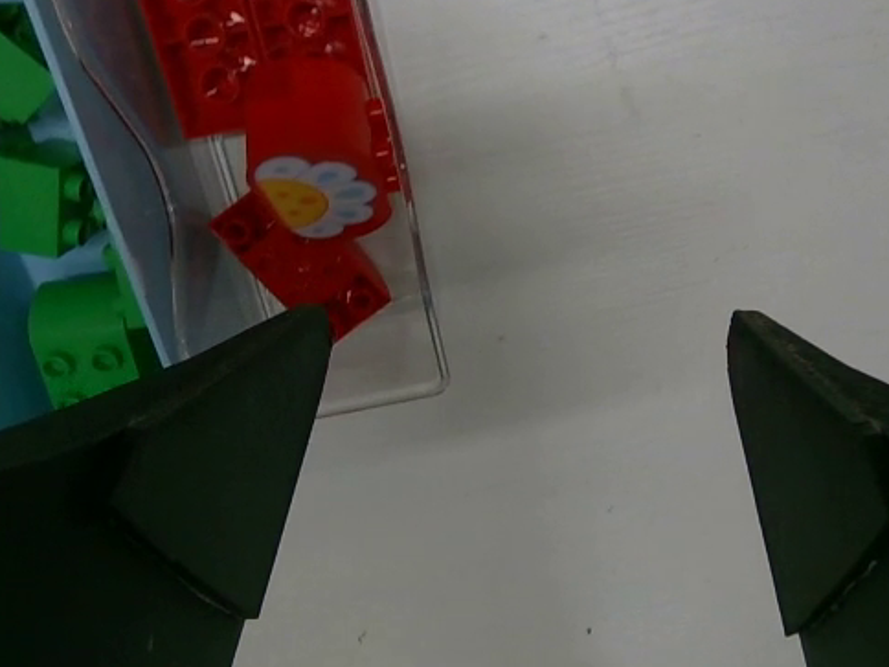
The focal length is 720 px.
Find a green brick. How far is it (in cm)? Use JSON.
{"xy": [46, 217], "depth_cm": 23.3}
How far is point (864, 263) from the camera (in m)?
0.322
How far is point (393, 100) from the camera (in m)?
0.271
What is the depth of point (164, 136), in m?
0.234
